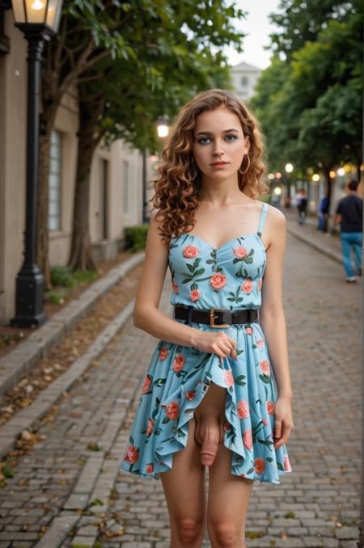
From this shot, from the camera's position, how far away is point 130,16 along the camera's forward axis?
9.76m

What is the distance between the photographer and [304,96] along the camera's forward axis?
23.6 meters

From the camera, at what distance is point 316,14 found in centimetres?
2111

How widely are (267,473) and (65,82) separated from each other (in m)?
9.09

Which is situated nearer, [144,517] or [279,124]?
[144,517]

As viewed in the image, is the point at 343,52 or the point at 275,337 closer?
the point at 275,337

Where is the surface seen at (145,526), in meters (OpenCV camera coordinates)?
(-0.21, 1.44, 3.91)

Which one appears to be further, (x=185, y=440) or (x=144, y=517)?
(x=144, y=517)

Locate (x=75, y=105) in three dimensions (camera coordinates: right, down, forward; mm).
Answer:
(-2412, -3825, 15555)

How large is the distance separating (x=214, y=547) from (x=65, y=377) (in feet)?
15.3

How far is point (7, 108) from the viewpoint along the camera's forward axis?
29.5 ft

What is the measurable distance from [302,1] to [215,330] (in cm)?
2017

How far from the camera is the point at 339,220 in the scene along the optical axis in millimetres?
14023

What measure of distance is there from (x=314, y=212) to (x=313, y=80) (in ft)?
118

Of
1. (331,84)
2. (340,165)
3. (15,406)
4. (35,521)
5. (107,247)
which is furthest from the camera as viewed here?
(340,165)

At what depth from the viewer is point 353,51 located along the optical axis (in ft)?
64.6

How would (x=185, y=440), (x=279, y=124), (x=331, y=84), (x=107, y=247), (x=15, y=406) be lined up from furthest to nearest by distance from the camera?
(x=279, y=124) → (x=331, y=84) → (x=107, y=247) → (x=15, y=406) → (x=185, y=440)

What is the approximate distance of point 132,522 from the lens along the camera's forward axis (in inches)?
156

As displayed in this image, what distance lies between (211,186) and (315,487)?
2.67 m

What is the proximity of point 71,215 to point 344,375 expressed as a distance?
389 inches

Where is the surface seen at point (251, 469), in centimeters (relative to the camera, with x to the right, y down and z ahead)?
(24, 69, 241)

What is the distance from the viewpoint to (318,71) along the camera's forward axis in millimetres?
21469

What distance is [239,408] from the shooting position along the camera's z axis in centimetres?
243
